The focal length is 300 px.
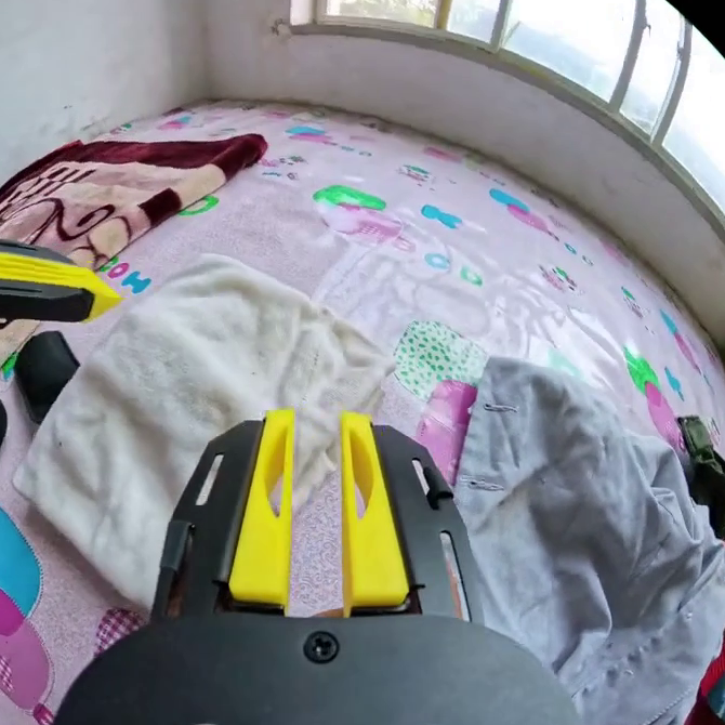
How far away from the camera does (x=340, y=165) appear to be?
0.808m

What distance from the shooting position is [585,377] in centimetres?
49.1

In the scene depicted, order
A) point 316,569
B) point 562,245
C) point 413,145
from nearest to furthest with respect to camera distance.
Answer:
point 316,569 < point 562,245 < point 413,145

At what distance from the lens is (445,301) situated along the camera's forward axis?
503 millimetres

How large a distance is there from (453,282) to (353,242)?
0.196m

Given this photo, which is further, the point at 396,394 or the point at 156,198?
the point at 156,198

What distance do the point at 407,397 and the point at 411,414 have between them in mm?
24

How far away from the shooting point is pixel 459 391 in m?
0.401

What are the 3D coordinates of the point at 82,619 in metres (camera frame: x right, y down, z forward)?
(-0.272, 0.248, 0.138)

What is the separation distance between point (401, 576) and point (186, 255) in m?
0.558

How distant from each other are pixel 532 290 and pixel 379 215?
364mm

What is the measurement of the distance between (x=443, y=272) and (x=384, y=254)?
112 mm

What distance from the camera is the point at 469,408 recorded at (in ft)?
1.213

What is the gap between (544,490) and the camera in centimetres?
32.0

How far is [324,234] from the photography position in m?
0.554

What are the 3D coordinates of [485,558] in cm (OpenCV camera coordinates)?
(14.0, 20.1, 26.9)

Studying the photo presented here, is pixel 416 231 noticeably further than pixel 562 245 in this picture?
No

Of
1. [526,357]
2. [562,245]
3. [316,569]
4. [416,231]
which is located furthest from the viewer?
[562,245]

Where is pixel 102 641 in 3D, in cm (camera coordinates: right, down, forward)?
(-24.5, 26.4, 13.3)

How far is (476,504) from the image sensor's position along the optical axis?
30.0 cm

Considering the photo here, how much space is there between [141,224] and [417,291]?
1.742 feet

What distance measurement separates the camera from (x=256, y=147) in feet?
2.229

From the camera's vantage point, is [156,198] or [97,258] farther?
[156,198]
